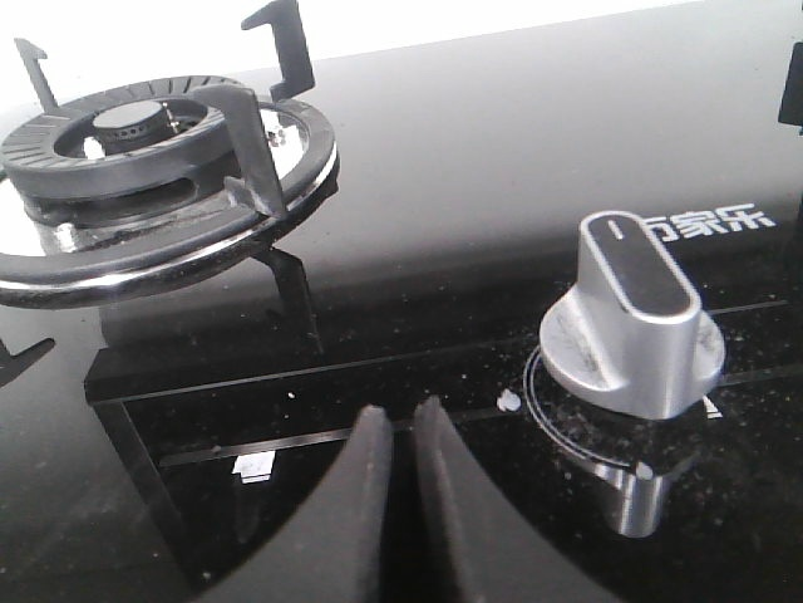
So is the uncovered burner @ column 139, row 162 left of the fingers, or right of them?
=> Going by the photo, left.
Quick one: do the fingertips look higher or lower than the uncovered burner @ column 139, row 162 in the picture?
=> The fingertips are lower in the picture.
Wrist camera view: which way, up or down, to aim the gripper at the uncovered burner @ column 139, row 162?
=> Camera frame says up.
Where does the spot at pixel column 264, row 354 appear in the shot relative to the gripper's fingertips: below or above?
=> The spot at pixel column 264, row 354 appears above the gripper's fingertips in the shot.
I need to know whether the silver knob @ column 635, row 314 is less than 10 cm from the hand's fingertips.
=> yes
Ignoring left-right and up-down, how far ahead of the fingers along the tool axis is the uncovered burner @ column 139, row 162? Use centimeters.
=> Close to 17.4 cm.
